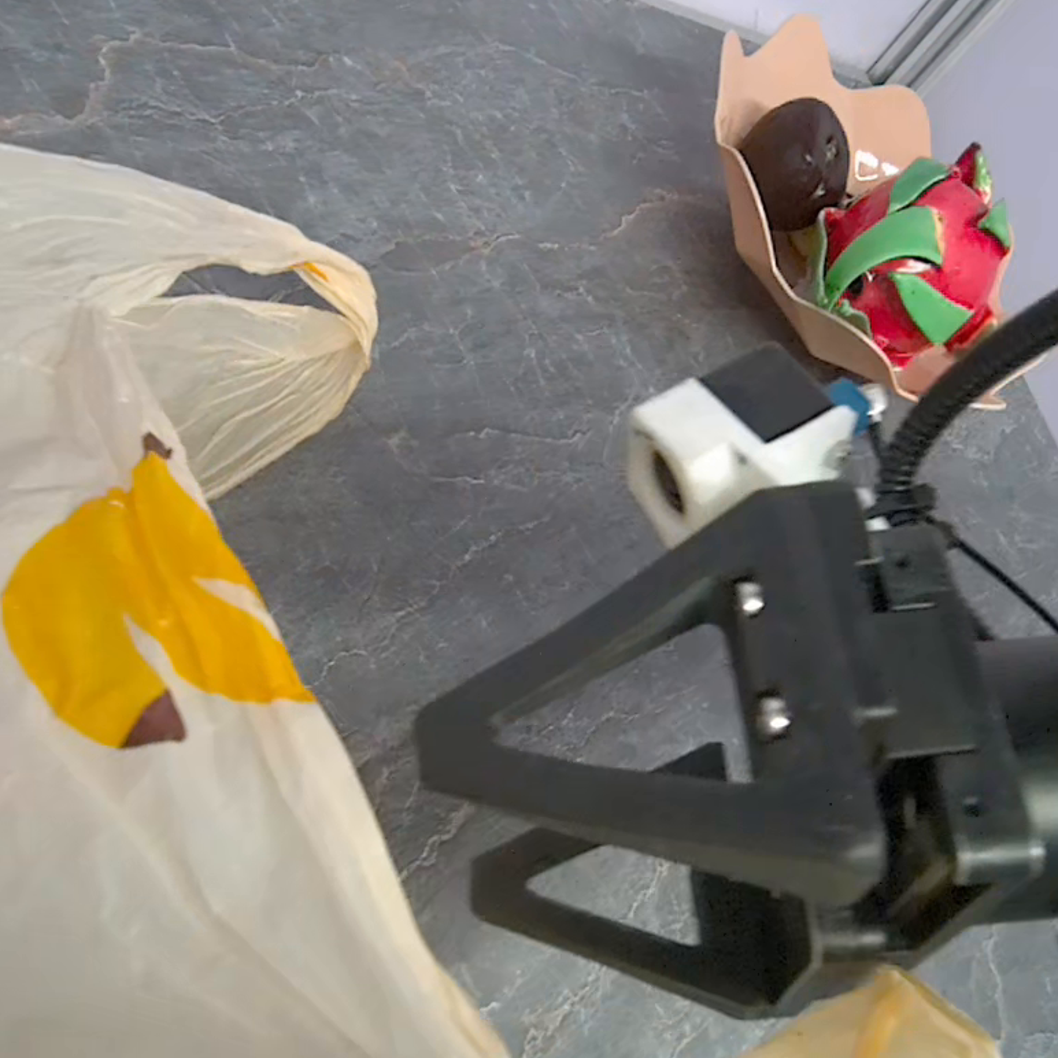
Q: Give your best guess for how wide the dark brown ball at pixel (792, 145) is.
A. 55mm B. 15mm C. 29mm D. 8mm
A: A. 55mm
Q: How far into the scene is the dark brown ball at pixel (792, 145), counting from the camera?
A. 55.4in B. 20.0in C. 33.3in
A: B. 20.0in
